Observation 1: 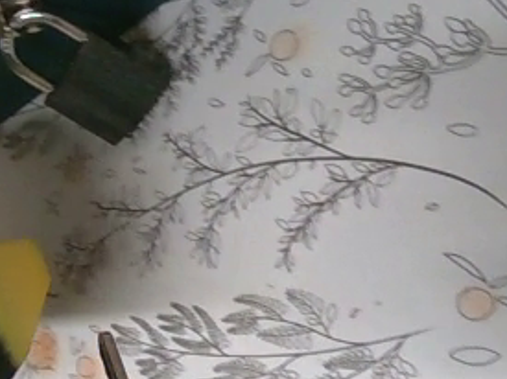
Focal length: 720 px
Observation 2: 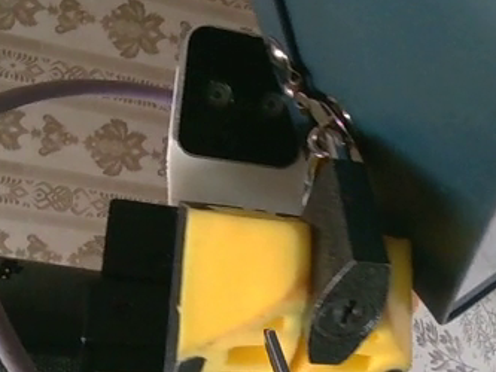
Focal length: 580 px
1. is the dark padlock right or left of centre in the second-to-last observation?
Left.
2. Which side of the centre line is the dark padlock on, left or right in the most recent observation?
Right.
